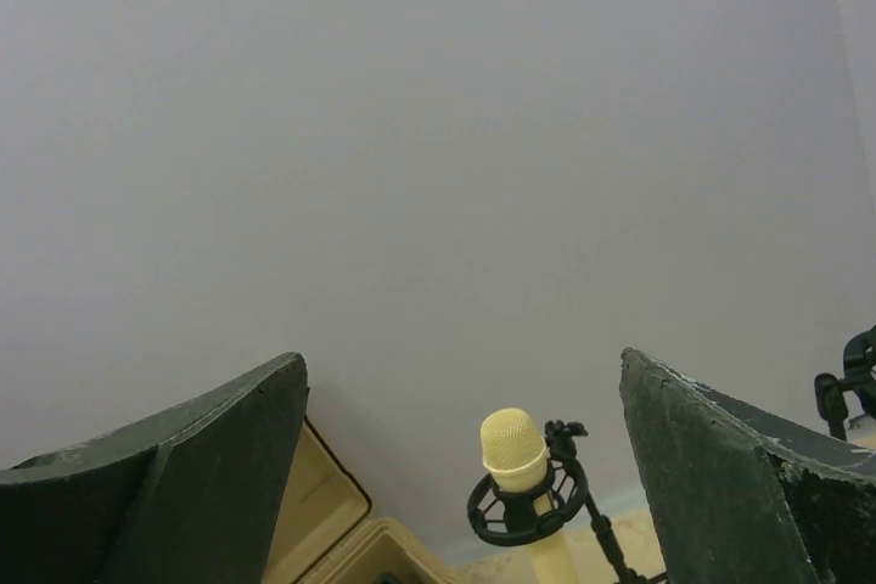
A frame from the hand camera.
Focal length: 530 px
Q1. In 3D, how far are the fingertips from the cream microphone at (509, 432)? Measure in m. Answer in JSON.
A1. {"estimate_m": 0.250}

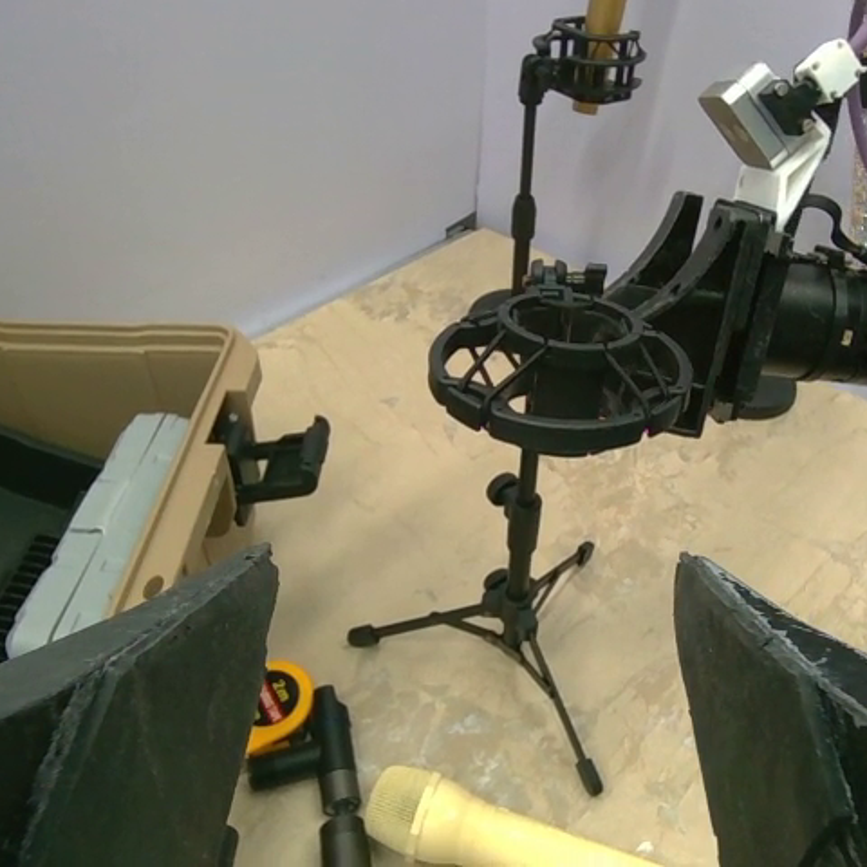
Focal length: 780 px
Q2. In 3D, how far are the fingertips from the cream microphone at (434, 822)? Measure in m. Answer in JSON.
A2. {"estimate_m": 0.333}

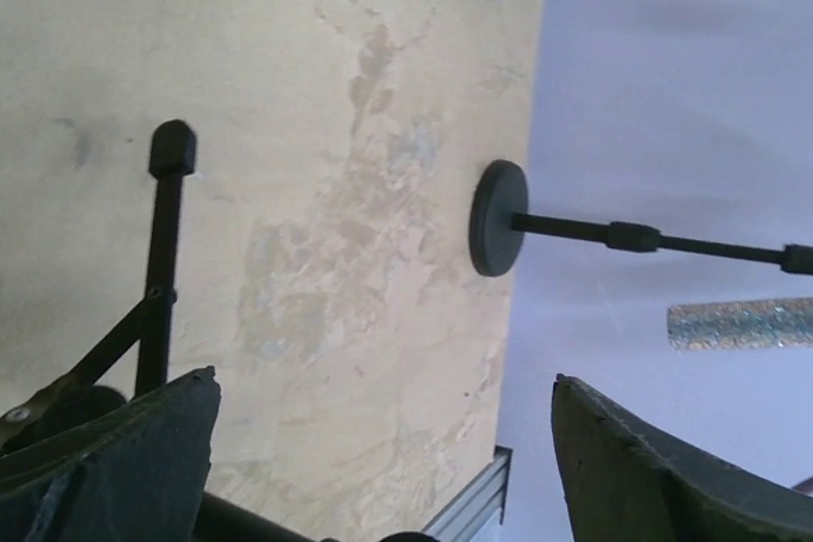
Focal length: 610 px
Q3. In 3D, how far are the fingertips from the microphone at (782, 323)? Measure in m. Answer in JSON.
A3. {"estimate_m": 0.427}

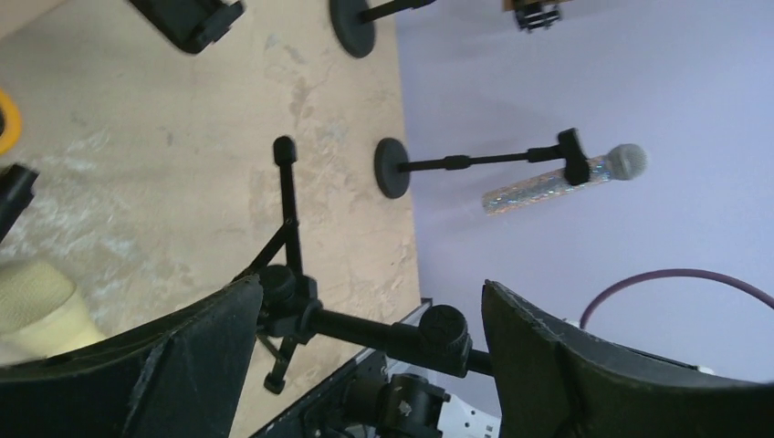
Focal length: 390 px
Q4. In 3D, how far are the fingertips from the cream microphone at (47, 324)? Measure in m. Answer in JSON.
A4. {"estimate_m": 0.243}

